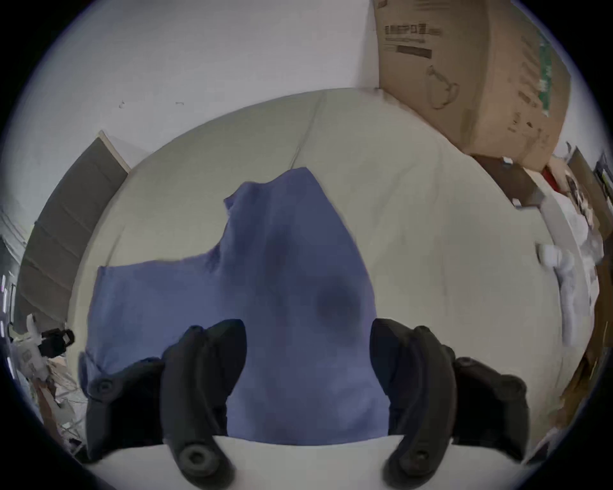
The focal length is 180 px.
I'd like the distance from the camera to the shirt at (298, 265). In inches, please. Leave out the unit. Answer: 8.0
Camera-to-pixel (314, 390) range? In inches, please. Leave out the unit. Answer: 5.3
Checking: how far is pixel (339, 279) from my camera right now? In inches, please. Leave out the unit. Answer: 7.4
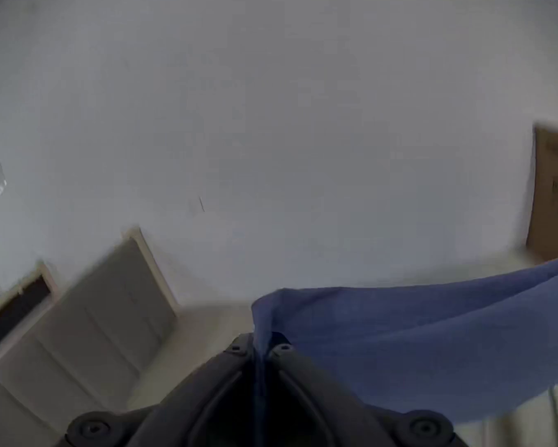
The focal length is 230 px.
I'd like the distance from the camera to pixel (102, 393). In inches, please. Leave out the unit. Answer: 14.9
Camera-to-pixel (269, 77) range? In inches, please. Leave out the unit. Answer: 20.2
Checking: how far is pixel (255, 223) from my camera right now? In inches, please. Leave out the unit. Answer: 26.7
